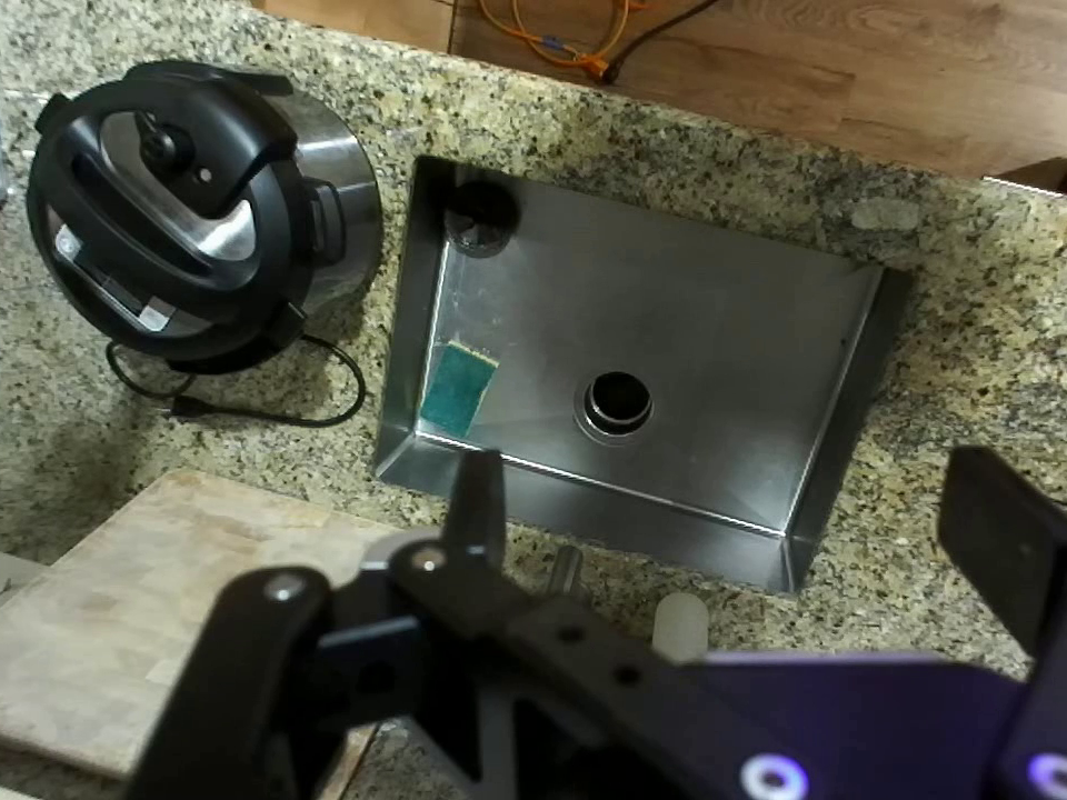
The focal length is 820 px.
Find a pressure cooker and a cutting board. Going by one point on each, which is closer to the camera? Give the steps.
Pressure cooker: pixel (185, 211), depth ~ 62.2 cm
Cutting board: pixel (118, 622), depth ~ 75.9 cm
Comparison: 62.2 < 75.9
Closer: pressure cooker
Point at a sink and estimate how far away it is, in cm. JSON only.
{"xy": [706, 290], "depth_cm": 97.1}
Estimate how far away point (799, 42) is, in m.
1.49
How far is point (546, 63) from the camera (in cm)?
157.9
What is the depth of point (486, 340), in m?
1.03
